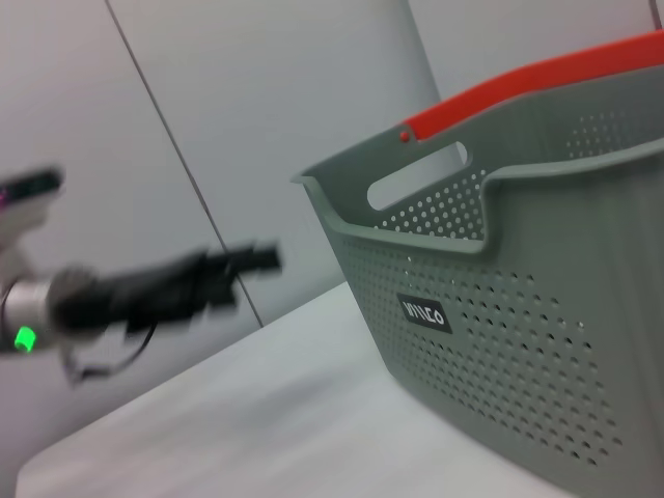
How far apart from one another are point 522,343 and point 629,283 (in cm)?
8.2

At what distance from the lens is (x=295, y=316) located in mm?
795

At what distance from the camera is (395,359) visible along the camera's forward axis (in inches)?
19.22

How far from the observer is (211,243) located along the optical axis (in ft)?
2.583

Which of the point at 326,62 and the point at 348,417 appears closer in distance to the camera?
the point at 348,417

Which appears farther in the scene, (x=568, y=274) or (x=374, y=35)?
(x=374, y=35)

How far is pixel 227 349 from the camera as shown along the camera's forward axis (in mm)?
782

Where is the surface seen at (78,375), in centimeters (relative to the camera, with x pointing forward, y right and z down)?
(74.5, -30.5, 14.6)

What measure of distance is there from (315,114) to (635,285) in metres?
0.626

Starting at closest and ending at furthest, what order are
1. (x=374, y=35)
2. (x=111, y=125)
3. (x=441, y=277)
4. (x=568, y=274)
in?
(x=568, y=274) → (x=441, y=277) → (x=111, y=125) → (x=374, y=35)

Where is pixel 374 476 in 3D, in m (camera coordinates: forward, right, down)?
(0.434, 0.025, 0.155)

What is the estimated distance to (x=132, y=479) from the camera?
57.0cm

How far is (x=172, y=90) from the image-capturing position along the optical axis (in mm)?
744

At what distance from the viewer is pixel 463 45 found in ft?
2.424

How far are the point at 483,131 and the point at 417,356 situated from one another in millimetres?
247

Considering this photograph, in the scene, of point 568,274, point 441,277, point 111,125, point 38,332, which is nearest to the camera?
point 568,274

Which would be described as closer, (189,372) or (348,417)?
(348,417)

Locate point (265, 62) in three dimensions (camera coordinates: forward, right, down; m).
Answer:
(0.781, -0.091, -0.233)

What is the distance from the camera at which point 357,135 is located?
84.2 centimetres

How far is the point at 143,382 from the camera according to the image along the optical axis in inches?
30.67

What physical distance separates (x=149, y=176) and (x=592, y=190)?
0.614 m

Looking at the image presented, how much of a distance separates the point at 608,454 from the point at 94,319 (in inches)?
13.75

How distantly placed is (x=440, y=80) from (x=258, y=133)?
0.806 ft
